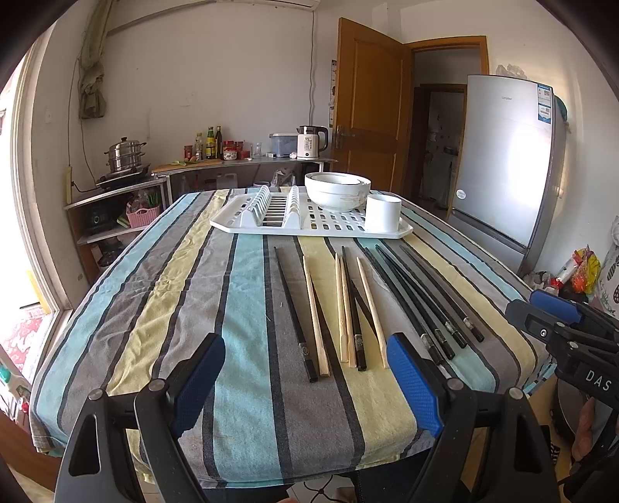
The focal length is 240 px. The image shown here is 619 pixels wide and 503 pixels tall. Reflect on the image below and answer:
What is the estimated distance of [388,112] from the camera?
155.9cm

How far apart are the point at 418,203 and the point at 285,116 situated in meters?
2.572

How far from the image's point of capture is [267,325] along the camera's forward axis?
22.6 centimetres

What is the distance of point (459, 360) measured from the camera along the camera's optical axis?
189 millimetres

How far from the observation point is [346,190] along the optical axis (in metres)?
0.470

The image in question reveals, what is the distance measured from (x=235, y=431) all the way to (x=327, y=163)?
174.1 cm

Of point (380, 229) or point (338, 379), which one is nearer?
point (338, 379)

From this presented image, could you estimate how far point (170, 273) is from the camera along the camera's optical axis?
0.955 feet

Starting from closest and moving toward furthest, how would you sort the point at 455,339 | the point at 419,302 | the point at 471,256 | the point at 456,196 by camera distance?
1. the point at 455,339
2. the point at 419,302
3. the point at 471,256
4. the point at 456,196

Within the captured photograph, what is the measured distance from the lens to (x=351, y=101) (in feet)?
4.618

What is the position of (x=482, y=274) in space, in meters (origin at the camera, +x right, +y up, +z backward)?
(0.315, -0.006, -0.343)

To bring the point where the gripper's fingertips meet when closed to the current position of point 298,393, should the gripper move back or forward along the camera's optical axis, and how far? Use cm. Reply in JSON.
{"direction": "forward", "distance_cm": 3.3}

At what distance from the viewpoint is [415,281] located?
309 mm

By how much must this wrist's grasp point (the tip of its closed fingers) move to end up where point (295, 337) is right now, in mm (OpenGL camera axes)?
(-10, -27, -84)

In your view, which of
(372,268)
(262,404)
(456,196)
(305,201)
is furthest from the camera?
(456,196)

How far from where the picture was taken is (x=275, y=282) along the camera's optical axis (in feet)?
0.949

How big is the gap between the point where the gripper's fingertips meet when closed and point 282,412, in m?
0.071

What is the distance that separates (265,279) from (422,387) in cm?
24.4

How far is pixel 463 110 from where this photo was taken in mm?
2051

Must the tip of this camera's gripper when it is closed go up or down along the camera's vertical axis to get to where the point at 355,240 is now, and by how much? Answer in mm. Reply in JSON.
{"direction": "up", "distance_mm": 87}

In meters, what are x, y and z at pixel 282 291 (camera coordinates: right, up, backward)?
(-0.028, -0.023, -0.274)

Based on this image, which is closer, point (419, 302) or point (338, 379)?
point (338, 379)

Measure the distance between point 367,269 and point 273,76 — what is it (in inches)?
74.47

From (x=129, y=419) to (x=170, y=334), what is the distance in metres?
0.168

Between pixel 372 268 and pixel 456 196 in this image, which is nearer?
pixel 372 268

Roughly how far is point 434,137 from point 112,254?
4.314 m

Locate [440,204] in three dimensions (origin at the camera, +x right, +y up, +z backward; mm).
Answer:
(2218, 1106, -3410)
